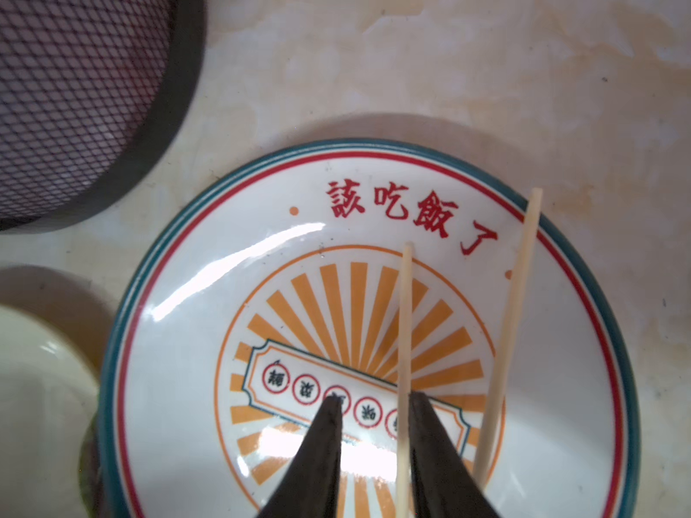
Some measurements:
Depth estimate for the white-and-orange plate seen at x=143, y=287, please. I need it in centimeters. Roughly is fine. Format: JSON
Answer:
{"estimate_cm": 12}
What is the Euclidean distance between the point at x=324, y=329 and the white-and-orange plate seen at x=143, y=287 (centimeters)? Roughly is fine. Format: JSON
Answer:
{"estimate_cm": 7}
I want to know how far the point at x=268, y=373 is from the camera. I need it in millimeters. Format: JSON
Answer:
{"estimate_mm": 134}
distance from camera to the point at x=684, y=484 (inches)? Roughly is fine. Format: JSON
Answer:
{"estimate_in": 4}
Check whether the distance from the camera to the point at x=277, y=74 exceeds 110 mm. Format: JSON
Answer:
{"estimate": true}
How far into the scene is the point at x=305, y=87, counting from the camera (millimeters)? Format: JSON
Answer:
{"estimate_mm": 137}
